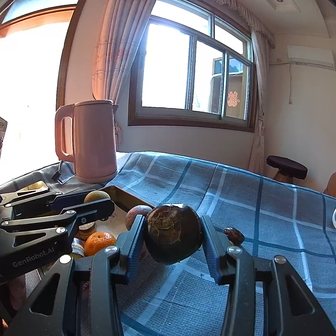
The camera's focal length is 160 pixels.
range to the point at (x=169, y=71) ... 128 centimeters.
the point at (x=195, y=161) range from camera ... 45 centimeters.
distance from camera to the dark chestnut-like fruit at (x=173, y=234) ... 9 centimeters.
